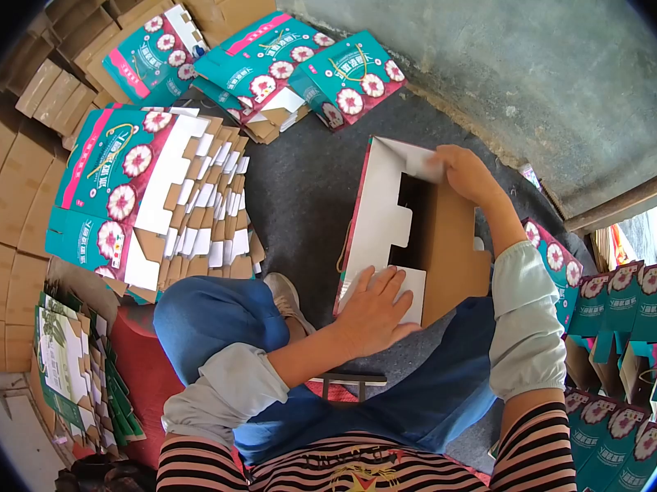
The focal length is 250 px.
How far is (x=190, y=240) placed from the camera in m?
0.56

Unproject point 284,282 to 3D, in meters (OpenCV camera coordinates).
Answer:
(-0.122, 0.101, 0.686)

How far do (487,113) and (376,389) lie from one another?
1031 mm

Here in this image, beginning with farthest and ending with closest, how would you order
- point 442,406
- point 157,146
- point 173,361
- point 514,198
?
1. point 514,198
2. point 157,146
3. point 442,406
4. point 173,361

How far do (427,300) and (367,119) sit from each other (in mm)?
722

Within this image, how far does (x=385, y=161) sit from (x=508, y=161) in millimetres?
712

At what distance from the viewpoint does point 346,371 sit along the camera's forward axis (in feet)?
2.11

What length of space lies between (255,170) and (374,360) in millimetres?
705

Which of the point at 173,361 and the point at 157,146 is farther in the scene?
the point at 157,146

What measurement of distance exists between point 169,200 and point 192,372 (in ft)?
1.37

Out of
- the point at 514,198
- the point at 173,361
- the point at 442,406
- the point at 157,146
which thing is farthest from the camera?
the point at 514,198

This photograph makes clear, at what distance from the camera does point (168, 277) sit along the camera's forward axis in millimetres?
515

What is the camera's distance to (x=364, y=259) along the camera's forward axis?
0.39 metres

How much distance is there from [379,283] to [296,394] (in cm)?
22.9

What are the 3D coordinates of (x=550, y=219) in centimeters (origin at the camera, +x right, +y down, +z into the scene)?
(83.4, -11.3, 67.5)

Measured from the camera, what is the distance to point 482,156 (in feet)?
2.62

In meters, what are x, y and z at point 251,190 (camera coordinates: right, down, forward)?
(-0.252, -0.182, 0.791)

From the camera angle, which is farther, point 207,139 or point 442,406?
point 207,139

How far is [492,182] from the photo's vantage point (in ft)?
0.89

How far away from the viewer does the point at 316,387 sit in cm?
63.5

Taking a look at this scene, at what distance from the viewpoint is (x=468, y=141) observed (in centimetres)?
80.1

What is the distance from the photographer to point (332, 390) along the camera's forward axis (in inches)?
24.91

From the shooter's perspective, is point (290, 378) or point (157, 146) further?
point (157, 146)
